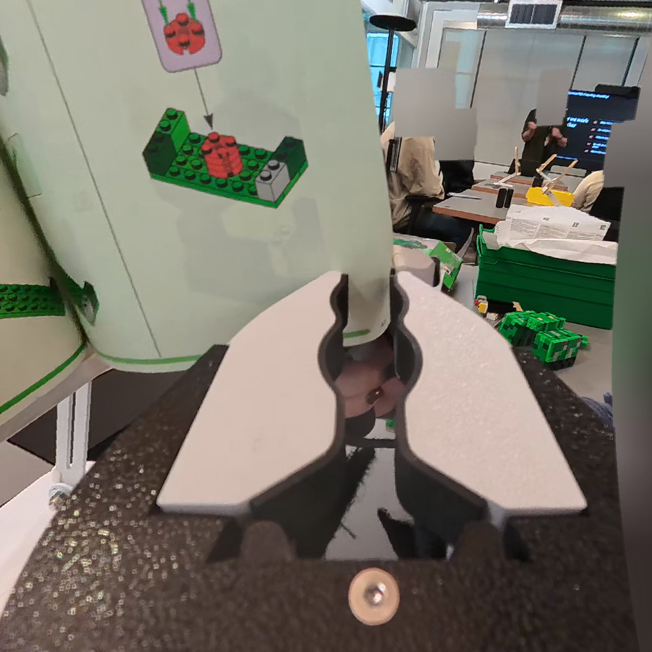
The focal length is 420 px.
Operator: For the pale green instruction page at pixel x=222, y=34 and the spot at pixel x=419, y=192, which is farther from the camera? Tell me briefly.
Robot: the spot at pixel x=419, y=192
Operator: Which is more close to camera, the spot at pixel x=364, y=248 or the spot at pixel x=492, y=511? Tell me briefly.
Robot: the spot at pixel x=492, y=511
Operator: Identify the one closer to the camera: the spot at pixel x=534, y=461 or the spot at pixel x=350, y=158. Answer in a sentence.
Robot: The spot at pixel x=534, y=461 is closer.
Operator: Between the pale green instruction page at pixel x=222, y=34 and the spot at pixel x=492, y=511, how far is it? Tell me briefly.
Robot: ~13.4 cm
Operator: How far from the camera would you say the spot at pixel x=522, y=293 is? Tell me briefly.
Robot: Maybe 77.3 cm.
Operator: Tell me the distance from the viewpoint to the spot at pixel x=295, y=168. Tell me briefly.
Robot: 12.9 cm, roughly.
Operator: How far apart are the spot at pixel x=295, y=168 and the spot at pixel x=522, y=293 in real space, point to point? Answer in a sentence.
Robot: I get 75.7 cm.
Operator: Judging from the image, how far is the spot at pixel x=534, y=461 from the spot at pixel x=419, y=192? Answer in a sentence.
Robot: My estimate is 255.4 cm.
